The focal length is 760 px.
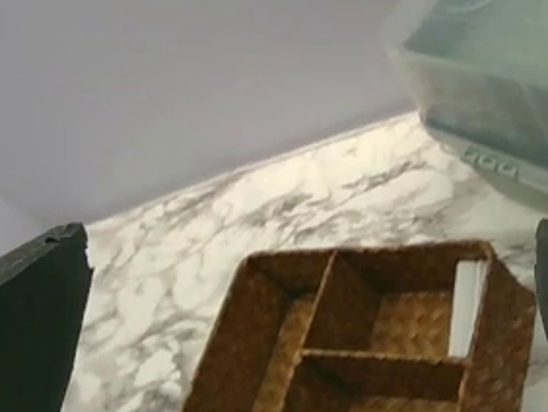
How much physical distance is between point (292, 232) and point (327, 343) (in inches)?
8.48

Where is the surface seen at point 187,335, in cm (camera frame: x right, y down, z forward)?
(-9.0, 13.6, 83.8)

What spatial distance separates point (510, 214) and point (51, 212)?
0.724m

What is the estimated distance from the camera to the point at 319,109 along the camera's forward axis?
85.9 centimetres

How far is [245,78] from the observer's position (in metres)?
0.844

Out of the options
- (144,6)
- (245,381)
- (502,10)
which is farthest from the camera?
(144,6)

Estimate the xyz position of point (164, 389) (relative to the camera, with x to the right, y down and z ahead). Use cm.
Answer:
(-11.0, 18.6, 81.0)

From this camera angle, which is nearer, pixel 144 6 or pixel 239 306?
pixel 239 306

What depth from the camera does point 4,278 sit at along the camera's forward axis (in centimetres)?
11.7

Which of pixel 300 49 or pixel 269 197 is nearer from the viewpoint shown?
pixel 300 49

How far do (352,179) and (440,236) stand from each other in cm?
15.0

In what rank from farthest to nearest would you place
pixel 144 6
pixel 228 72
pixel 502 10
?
1. pixel 228 72
2. pixel 144 6
3. pixel 502 10

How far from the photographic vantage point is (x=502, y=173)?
53.2 cm

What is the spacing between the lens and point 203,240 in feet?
3.036

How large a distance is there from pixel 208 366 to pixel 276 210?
236 mm

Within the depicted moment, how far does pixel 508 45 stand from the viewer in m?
0.456

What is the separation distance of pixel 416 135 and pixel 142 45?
1.023ft

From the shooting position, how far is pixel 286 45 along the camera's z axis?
2.593ft

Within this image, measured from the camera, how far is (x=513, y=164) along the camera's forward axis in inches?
20.79

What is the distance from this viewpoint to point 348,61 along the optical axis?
31.15 inches

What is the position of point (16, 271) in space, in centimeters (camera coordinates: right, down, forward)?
(-3.9, 1.0, 12.1)

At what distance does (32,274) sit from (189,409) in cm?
55.8

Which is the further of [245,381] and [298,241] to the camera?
[298,241]
